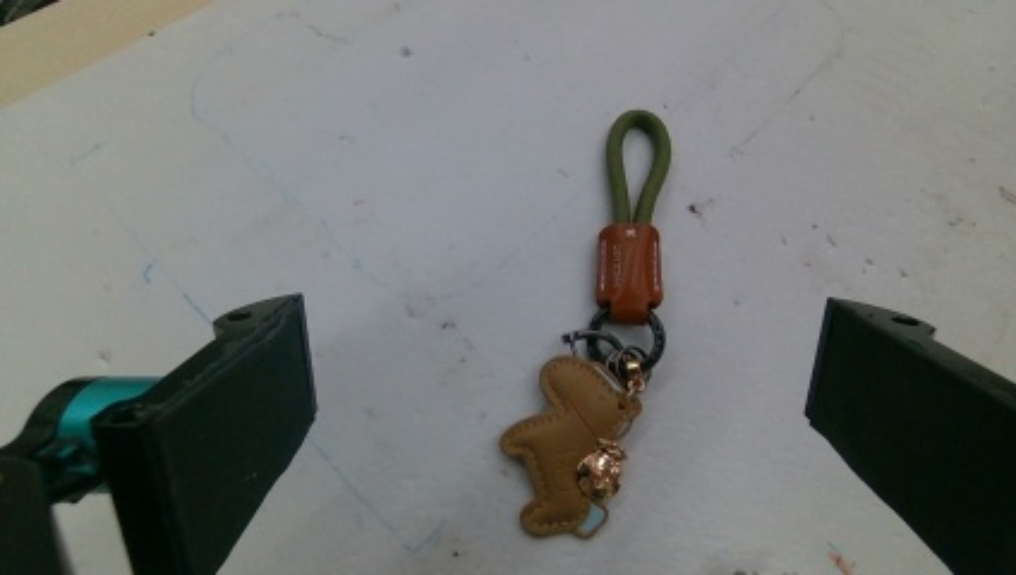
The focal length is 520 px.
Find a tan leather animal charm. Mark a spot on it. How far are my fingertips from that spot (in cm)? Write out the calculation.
Where the fingertips would meet: pixel (555, 316), depth ≈ 11.2 cm
Tan leather animal charm: pixel (566, 446), depth ≈ 16.6 cm
Ahead = object depth − fingertip depth = 16.6 − 11.2 = 5.4 cm
Right of the fingertips ≈ 0.9 cm
Down from the fingertips ≈ 4.5 cm
Distance = √(ahead² + right² + down²) = √(5.4² + 0.9² + 4.5²) = 7.1 cm
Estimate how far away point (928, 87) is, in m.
0.258
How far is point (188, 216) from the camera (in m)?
0.206
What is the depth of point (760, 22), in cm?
27.3
